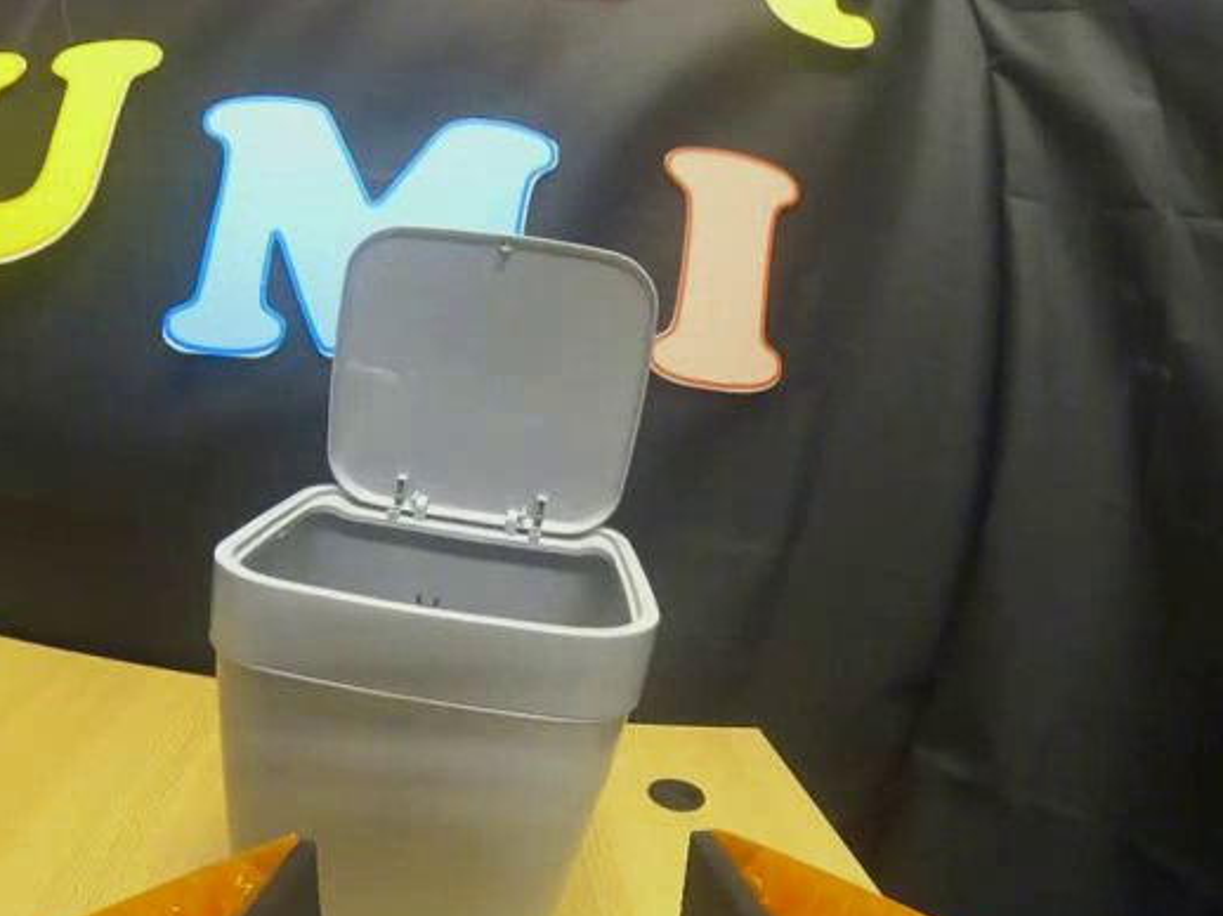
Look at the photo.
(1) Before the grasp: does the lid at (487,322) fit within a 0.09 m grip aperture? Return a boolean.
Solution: false
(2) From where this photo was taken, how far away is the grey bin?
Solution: ~0.292 m
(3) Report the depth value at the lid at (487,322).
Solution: ~0.441 m
